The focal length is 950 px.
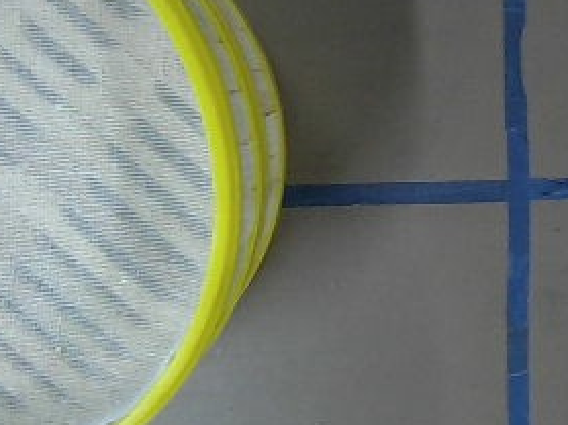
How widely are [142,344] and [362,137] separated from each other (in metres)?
0.135

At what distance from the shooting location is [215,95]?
0.295m

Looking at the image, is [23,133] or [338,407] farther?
[338,407]

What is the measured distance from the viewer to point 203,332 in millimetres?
306

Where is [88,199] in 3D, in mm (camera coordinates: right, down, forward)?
(-68, -5, 341)

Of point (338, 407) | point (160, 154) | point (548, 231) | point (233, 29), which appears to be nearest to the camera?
point (160, 154)

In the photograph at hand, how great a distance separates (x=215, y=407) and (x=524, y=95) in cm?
19.9

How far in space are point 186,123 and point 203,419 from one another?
17.1 cm

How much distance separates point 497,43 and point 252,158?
13.3cm

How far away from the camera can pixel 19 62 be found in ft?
1.103

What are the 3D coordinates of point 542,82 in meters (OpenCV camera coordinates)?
(0.110, -0.055, 0.399)

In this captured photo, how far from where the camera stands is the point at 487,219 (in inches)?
16.21

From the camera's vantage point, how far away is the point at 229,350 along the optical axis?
438mm

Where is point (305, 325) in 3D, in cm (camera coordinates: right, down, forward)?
(1.0, 5.2, 43.1)

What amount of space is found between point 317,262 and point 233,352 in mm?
58

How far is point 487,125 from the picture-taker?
405mm

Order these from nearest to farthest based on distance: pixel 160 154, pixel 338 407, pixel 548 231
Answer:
pixel 160 154
pixel 548 231
pixel 338 407

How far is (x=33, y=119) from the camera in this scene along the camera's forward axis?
0.340 metres

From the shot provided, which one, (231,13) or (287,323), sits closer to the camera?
(231,13)

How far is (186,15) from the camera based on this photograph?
0.296 meters

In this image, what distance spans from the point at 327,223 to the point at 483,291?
7.5cm

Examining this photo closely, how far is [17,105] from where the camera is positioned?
1.114ft

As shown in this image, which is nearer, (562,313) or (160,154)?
(160,154)
